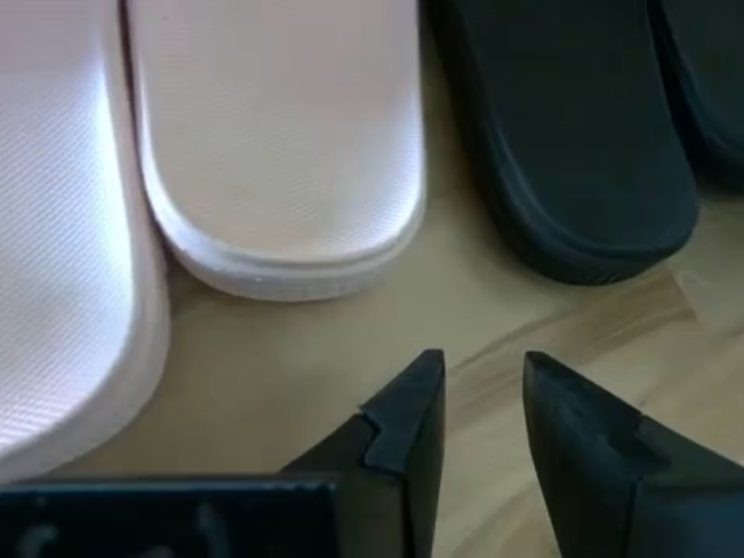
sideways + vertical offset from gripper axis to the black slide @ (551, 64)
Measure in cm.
3.1 to the right, 6.9 up
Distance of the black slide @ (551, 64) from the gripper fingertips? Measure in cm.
13.2
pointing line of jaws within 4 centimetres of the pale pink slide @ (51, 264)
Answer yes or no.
No
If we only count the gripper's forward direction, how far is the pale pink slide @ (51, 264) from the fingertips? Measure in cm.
1.5
